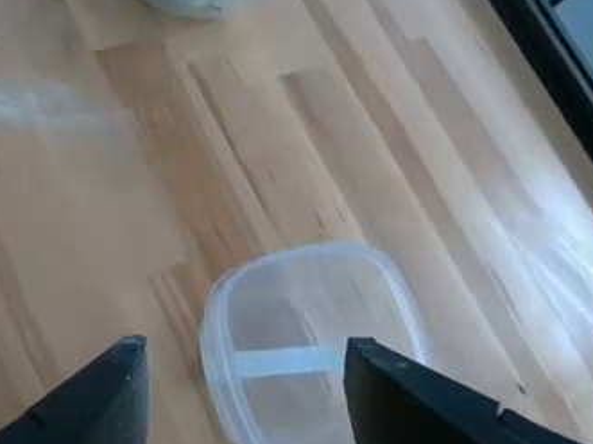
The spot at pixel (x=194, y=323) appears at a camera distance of 25.9 cm.
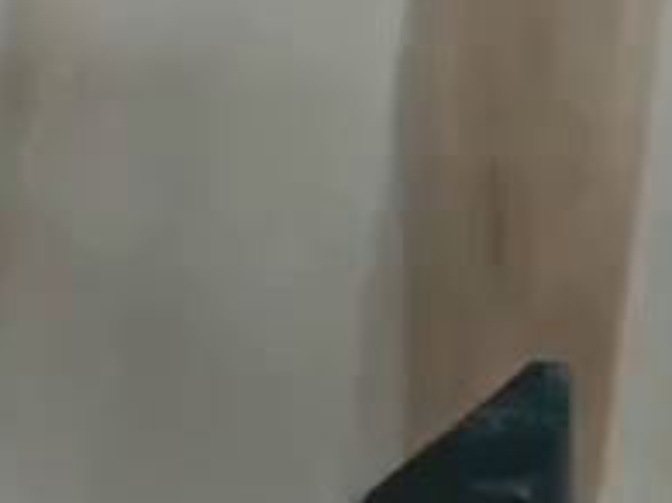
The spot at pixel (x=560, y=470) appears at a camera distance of 8.8 cm.
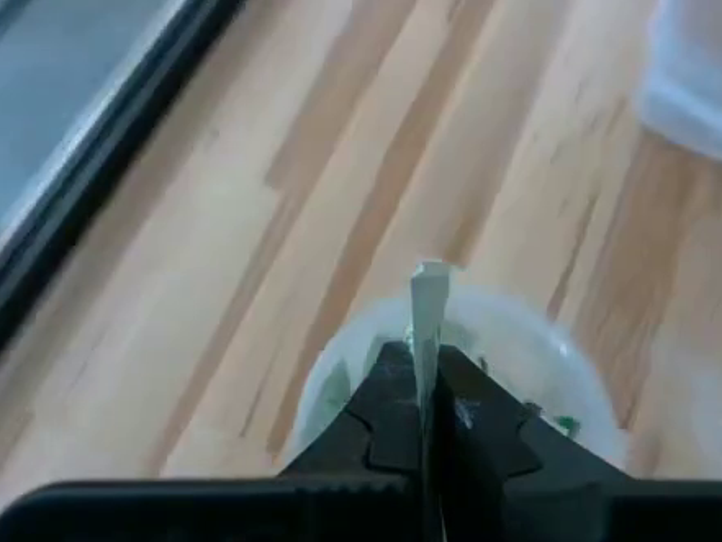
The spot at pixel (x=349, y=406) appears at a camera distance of 7.7 cm.
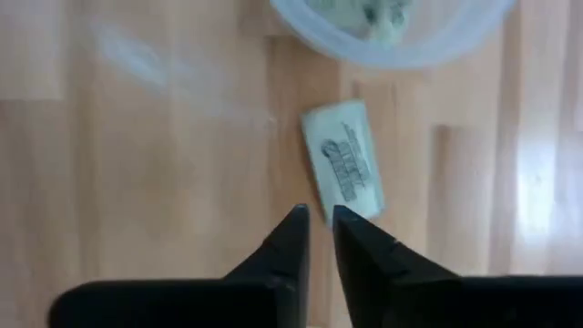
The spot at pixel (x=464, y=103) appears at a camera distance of 16.6 cm.
